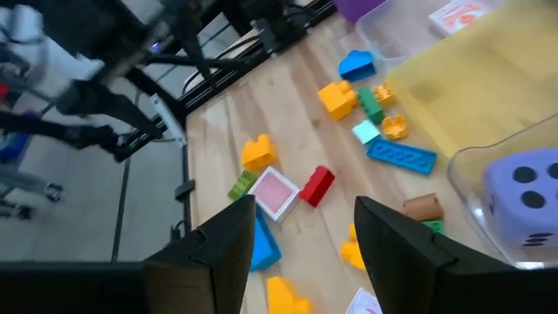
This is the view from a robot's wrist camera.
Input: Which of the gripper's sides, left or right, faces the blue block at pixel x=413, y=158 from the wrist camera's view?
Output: right
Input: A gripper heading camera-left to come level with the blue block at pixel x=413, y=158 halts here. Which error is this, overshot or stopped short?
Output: overshot
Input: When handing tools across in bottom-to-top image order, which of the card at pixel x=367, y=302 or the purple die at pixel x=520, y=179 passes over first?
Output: the card
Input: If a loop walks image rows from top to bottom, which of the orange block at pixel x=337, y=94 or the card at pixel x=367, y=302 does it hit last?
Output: the card
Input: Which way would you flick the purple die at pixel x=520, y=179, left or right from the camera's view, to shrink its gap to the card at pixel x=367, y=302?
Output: left
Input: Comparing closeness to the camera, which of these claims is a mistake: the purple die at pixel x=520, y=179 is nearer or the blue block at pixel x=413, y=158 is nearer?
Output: the blue block is nearer
